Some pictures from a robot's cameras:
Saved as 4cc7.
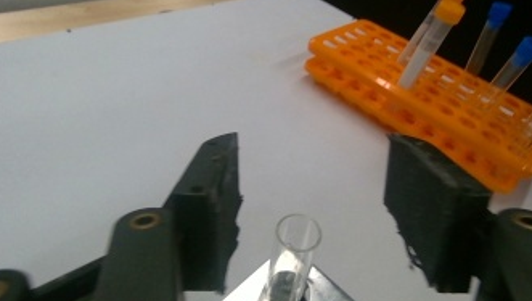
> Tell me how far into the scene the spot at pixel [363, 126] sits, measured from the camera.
around 14.1 inches
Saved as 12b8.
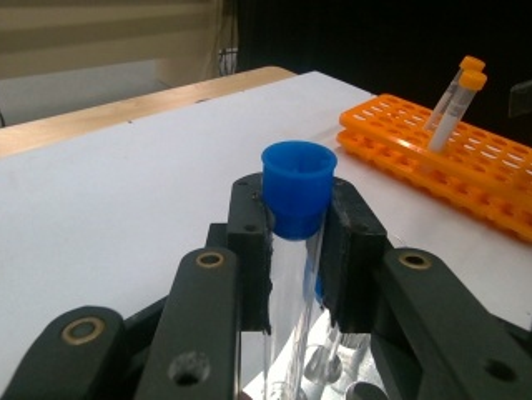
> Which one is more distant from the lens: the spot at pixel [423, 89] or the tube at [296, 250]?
the spot at pixel [423, 89]
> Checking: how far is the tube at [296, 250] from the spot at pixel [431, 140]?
around 13.3 inches
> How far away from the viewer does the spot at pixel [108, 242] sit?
around 11.2 inches
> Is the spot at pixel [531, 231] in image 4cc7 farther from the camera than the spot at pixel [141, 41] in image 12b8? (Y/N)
N
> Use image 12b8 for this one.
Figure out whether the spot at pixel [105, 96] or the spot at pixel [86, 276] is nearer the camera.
the spot at pixel [86, 276]
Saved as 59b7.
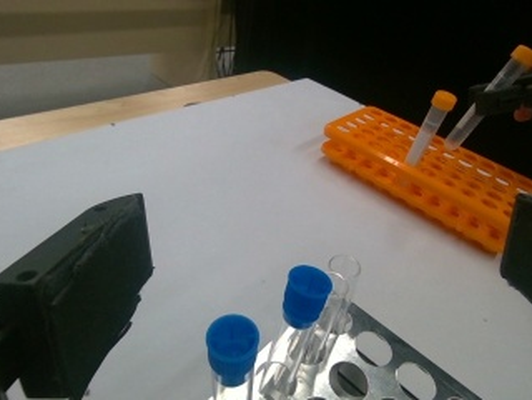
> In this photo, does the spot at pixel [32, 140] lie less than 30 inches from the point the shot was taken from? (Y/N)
Y
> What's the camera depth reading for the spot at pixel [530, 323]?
around 11.7 inches
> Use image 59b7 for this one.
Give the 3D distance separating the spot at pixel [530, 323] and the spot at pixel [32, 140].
around 21.4 inches
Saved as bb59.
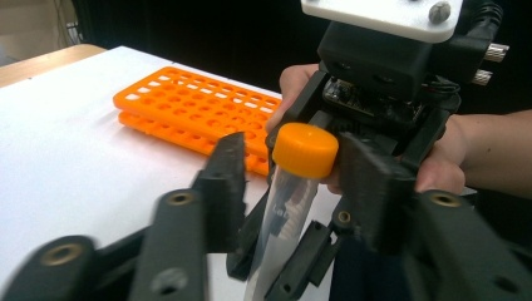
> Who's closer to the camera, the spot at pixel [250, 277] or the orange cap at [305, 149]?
the orange cap at [305, 149]
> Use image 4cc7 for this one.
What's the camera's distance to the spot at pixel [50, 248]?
around 8.2 inches
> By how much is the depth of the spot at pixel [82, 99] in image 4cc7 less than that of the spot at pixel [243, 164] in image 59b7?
4.6 inches
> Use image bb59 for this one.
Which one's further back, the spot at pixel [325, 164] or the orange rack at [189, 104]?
the orange rack at [189, 104]
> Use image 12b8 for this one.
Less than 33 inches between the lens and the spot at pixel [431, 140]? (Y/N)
Y
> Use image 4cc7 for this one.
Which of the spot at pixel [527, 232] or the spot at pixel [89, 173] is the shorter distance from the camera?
the spot at pixel [527, 232]
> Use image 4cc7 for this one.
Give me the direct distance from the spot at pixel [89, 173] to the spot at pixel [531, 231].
around 10.2 inches
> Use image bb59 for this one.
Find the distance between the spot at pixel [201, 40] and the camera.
around 46.4 inches
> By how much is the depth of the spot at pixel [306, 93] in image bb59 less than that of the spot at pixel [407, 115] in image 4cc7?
7.6 inches
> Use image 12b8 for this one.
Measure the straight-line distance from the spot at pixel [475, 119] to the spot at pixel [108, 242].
around 42.7 inches
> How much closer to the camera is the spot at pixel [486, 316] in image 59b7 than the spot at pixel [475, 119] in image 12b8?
29.4 inches
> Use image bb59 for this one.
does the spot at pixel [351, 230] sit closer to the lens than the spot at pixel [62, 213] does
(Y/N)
Y
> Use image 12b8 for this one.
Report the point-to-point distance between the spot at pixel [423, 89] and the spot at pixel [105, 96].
around 66.0 inches
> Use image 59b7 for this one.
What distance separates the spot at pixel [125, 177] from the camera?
around 14.6 inches
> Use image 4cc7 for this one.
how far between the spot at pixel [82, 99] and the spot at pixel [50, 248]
around 5.8 inches
